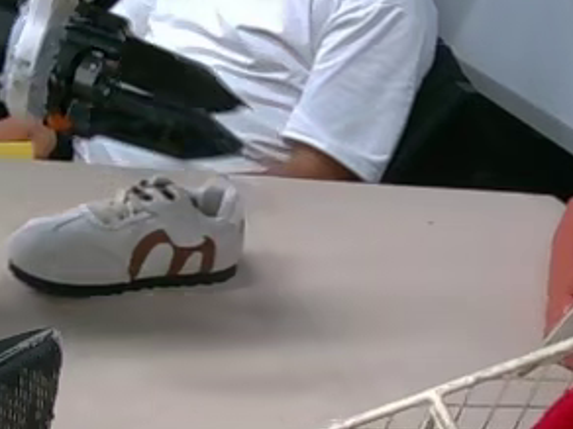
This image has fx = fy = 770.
Along the camera's viewing axis, the white T-shirt @ (314, 28) is 91.9 centimetres out.
From the image, the width of the shoe @ (163, 234) is estimated at 6.6 centimetres.
From the viewpoint of this photo, the shoe @ (163, 234) is 50.2 centimetres away.
End to end, the shoe @ (163, 234) spans about 15.3 centimetres.
